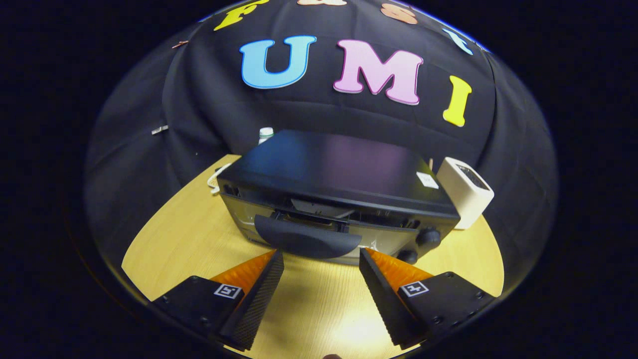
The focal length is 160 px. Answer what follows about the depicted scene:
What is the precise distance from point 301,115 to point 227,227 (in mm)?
592

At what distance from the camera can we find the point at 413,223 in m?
0.171

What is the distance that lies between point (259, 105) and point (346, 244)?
0.747 metres

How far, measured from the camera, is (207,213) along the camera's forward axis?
1.046 ft

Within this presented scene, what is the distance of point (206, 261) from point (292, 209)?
0.747 feet

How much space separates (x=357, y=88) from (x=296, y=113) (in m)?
0.295

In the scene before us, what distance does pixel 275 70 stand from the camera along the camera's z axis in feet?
1.690

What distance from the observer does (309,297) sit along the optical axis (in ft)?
0.642

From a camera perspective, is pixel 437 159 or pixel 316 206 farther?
pixel 437 159

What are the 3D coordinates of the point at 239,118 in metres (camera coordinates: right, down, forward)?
(-0.405, -0.372, 0.653)

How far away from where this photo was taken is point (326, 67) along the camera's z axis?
510 mm

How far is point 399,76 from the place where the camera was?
49.6 centimetres

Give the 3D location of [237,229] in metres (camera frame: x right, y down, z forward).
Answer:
(-0.179, 0.103, 0.298)

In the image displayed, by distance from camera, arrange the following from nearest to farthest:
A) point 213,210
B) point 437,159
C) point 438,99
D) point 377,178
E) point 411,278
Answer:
point 411,278 < point 377,178 < point 213,210 < point 438,99 < point 437,159

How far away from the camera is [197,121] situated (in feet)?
1.969

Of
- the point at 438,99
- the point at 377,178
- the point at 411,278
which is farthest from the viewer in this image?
the point at 438,99

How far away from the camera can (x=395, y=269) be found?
0.319 feet

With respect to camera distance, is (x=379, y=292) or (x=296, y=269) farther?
(x=296, y=269)

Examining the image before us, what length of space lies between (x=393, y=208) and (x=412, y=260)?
126mm

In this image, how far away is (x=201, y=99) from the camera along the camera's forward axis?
0.531 meters

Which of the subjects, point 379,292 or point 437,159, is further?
point 437,159

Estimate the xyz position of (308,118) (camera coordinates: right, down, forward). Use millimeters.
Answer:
(-64, -339, 663)

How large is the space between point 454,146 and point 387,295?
0.969 meters
